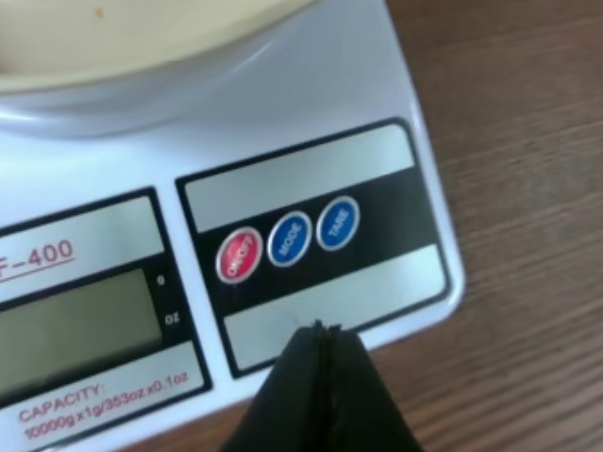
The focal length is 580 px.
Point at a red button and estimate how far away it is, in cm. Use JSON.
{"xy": [239, 253], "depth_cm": 15.4}
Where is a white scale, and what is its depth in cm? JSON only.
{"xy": [80, 278], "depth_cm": 14.3}
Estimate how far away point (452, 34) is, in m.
0.201
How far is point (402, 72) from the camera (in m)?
0.170
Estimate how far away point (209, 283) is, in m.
0.151
